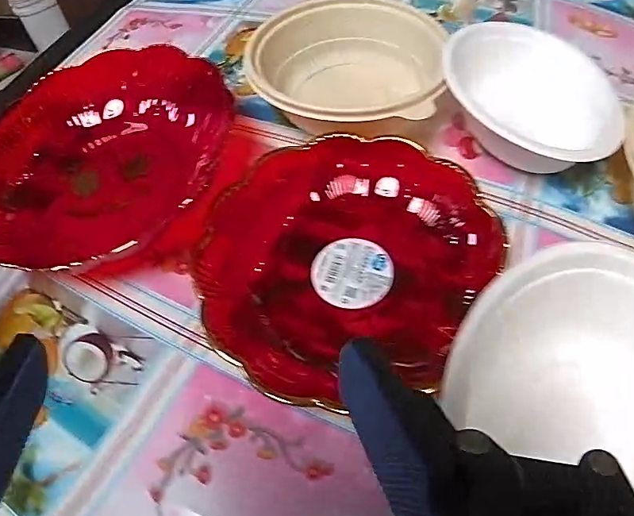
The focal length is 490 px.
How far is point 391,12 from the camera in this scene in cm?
33.8

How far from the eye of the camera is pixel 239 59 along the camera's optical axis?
0.391m

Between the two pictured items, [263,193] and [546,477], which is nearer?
[546,477]

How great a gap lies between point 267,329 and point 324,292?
0.037 metres

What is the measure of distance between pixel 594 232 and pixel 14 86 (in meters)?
0.529

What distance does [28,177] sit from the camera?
0.325 meters

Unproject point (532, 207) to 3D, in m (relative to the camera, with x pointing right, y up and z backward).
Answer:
(0.138, 0.028, -0.286)

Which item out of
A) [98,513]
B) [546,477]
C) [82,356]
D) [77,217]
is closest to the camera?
[546,477]

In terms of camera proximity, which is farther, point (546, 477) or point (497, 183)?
point (497, 183)

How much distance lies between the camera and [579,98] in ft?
0.982

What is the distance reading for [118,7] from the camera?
1.571ft

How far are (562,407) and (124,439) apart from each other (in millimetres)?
225

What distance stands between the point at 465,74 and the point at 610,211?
134mm

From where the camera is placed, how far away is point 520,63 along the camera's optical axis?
320 mm

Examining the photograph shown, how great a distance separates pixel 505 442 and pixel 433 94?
197 millimetres

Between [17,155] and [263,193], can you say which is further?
[17,155]

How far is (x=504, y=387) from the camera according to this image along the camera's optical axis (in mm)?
231

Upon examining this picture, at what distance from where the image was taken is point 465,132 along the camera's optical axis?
32.4 cm

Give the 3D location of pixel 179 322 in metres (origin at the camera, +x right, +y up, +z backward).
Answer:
(-0.075, -0.037, -0.261)

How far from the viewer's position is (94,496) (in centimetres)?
20.6

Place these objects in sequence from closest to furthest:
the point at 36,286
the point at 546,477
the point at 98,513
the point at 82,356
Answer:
the point at 546,477, the point at 98,513, the point at 82,356, the point at 36,286

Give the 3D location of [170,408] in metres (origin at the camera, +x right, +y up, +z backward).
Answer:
(-0.072, -0.079, -0.234)

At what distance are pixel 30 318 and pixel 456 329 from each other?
0.823ft
